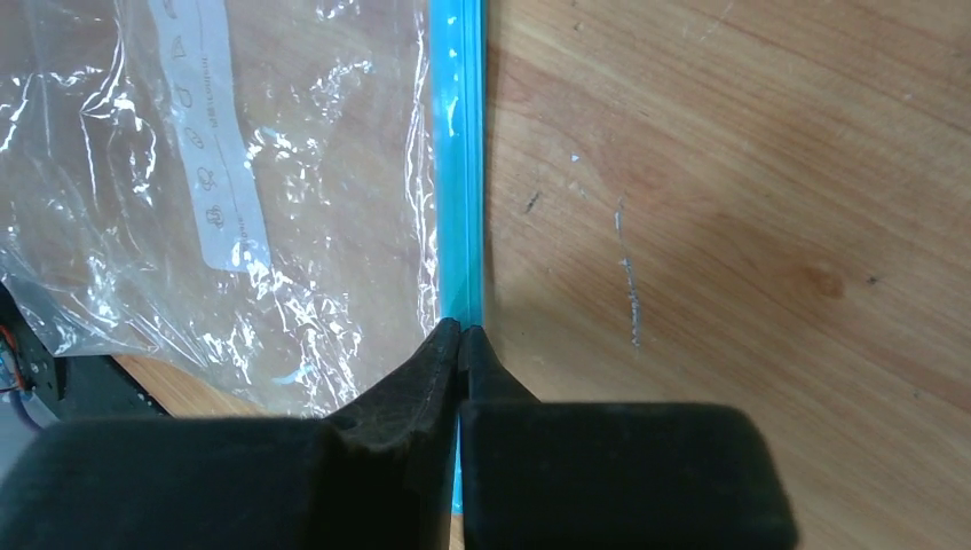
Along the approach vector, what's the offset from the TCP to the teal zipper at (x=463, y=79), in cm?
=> 4.3 centimeters
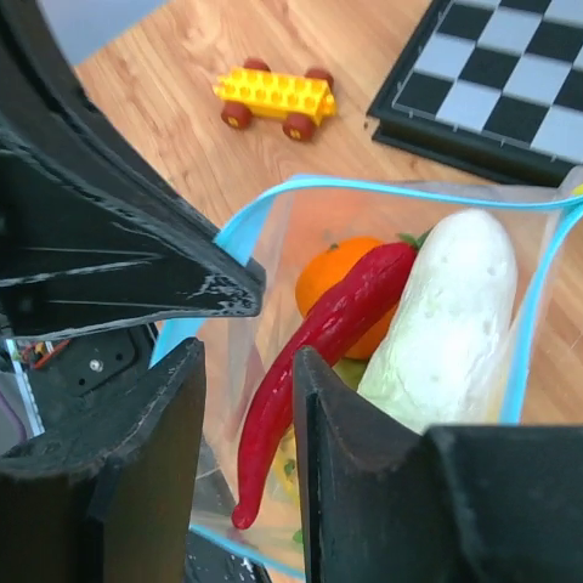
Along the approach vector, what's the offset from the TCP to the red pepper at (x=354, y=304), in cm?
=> 8.1 centimeters
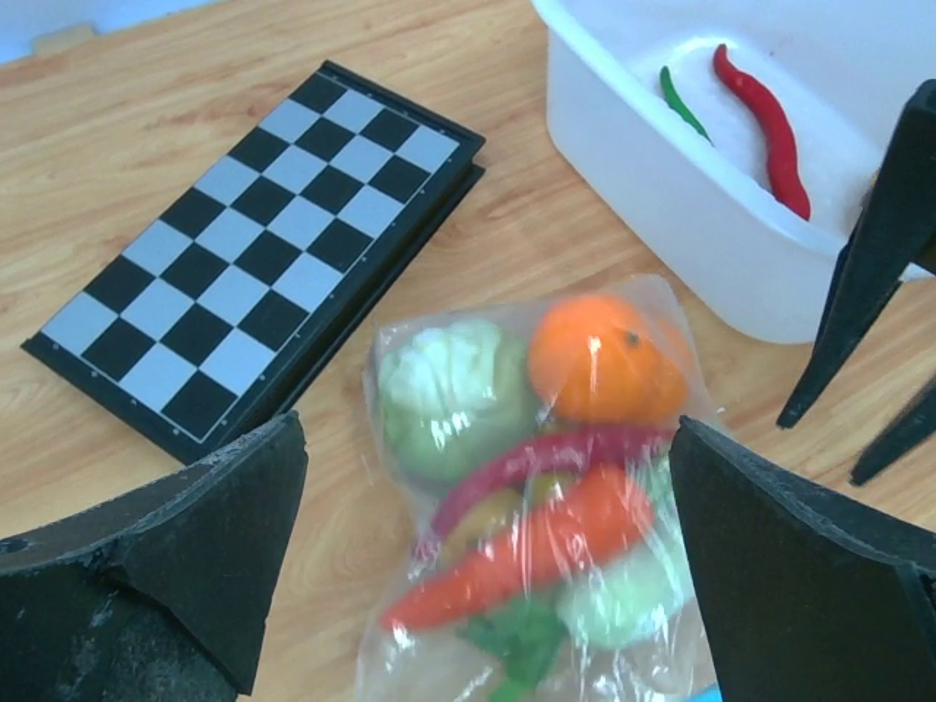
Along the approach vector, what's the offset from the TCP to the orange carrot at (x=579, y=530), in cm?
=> 4.7 centimeters
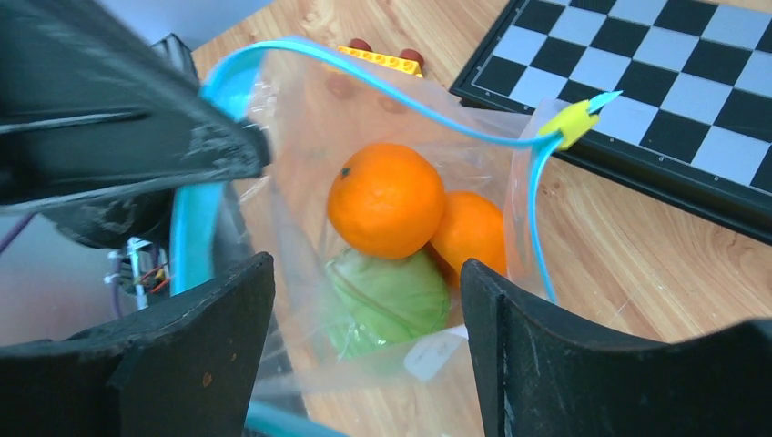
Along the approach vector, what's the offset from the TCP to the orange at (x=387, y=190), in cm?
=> 7.6 centimeters
